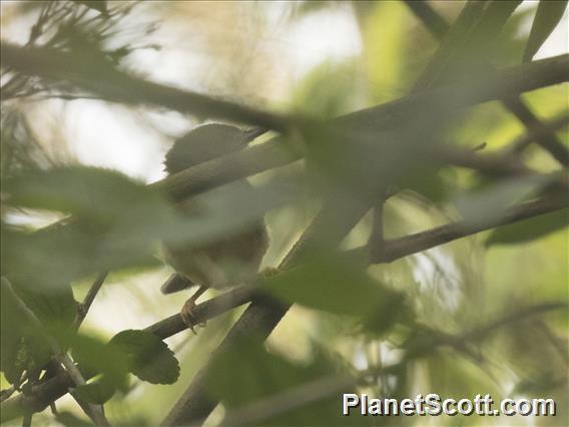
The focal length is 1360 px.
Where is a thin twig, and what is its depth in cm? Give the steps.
Position in the image: (89, 300)
Edge pixels: (74, 328), (104, 272)
Span in the image = √((104 - 74)² + (328 - 272)²) = 64 px
Physical span ≈ 2.3 cm
Distance = focal length · physical span / span in the image = 1360 · 2.3 / 64 = 48.9 cm
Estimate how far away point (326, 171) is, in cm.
35.0
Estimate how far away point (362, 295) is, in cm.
35.2
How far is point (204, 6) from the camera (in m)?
0.622
